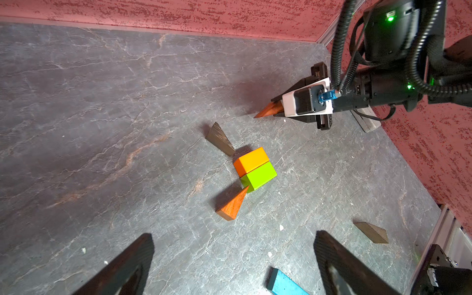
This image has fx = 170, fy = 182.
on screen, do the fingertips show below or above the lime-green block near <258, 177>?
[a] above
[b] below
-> [b]
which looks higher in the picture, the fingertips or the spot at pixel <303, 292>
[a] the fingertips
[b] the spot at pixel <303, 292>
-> [a]
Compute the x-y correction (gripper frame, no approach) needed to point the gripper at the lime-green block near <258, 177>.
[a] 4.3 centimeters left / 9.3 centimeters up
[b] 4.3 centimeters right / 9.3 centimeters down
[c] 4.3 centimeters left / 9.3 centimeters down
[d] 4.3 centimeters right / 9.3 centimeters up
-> [b]
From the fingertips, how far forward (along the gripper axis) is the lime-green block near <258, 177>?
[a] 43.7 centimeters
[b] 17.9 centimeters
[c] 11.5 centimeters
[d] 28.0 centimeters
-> [b]
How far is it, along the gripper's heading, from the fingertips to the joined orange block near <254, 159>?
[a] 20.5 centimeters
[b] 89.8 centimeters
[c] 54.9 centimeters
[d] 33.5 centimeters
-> [a]
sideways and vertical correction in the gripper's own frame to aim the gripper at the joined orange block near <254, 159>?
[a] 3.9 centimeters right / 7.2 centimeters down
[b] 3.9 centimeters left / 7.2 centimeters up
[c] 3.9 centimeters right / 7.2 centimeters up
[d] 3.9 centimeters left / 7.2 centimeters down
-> [a]
